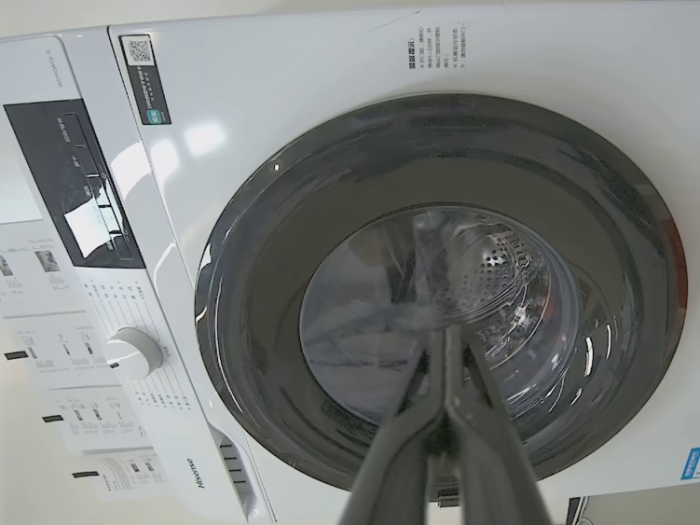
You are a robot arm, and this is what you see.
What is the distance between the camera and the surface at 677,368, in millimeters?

Approximately 500 mm.

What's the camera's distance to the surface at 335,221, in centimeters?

Approximately 41.9 cm.

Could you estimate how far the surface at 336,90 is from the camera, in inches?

Approximately 15.8 in.

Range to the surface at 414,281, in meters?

Approximately 0.518 m.

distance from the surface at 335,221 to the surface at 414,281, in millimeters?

Approximately 143 mm.

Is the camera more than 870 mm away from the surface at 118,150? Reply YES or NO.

NO.

